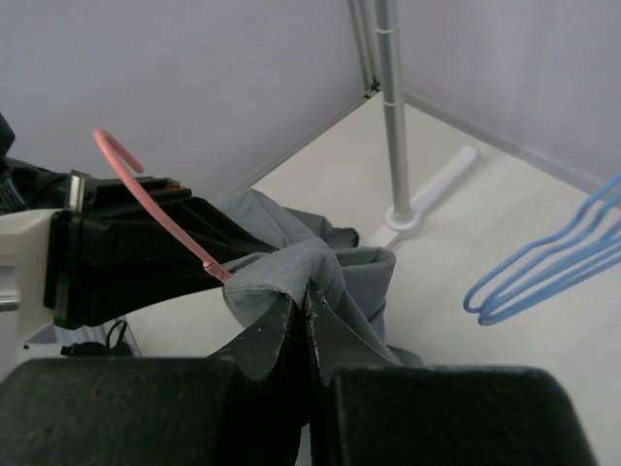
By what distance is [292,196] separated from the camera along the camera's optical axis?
73.9 cm

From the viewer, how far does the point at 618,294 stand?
1.585 ft

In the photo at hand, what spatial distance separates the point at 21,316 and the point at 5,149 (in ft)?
0.338

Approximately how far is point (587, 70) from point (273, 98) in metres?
0.530

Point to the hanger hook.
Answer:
(143, 193)

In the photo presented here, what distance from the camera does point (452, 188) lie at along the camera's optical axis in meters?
0.645

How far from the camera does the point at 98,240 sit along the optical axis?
174mm

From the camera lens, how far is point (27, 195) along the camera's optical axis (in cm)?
20.6

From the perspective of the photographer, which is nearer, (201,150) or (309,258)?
(309,258)

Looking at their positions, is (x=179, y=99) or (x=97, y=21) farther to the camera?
(x=179, y=99)

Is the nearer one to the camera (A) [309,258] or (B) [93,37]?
(A) [309,258]

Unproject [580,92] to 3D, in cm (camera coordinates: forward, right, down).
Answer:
(51.9, 37.3, -19.8)

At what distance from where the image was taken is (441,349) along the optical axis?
1.660 ft

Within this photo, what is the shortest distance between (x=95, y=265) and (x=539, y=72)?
62.7 centimetres

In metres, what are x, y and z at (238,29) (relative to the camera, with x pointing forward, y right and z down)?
(0.662, -0.127, -0.363)

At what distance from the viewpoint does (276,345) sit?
0.277 ft

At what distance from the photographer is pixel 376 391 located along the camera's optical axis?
0.106ft

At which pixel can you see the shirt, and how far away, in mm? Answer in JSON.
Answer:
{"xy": [320, 267], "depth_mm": 147}

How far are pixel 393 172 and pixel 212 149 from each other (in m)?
0.408
